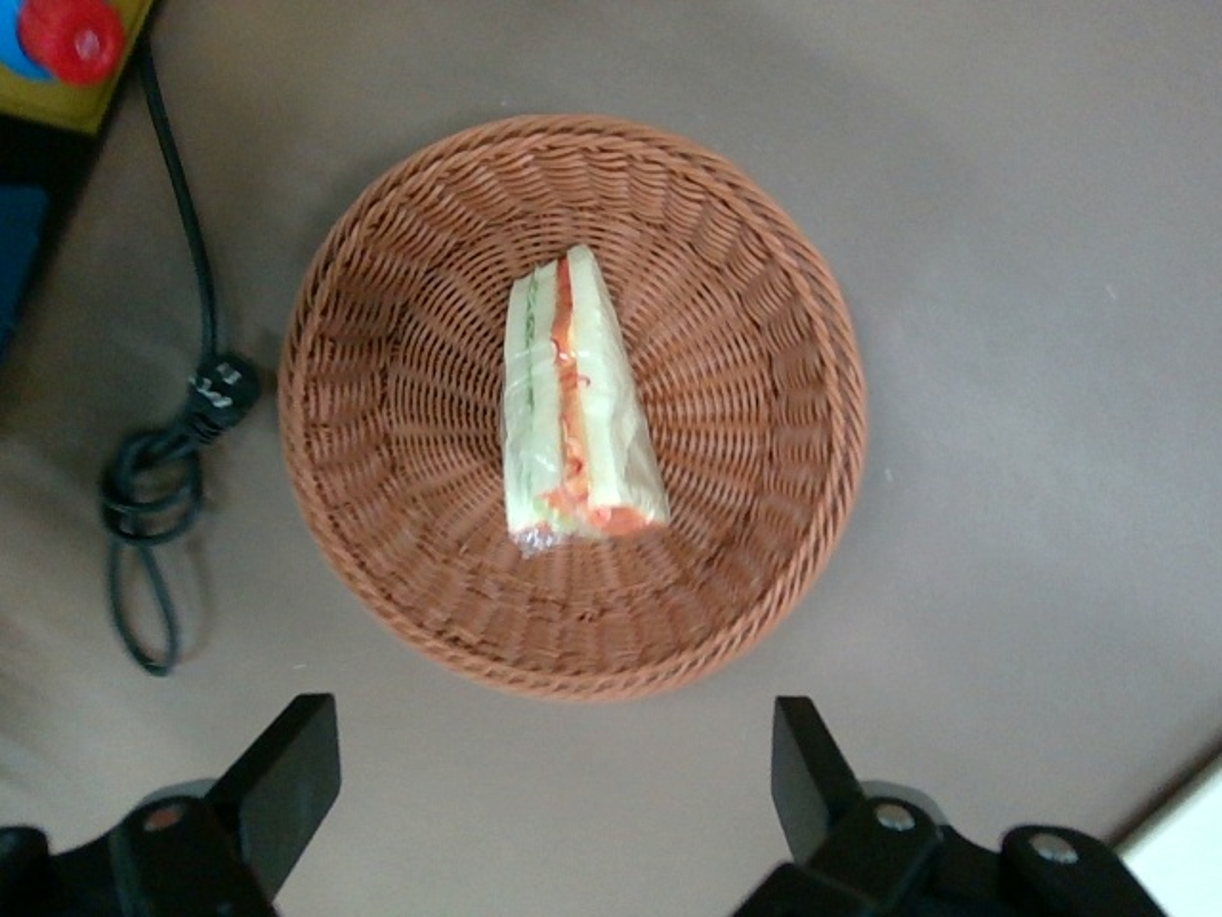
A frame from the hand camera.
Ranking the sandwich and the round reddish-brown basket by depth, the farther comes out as the round reddish-brown basket.
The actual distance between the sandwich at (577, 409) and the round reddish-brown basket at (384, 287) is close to 15 cm.
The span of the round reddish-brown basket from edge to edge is 29 cm.
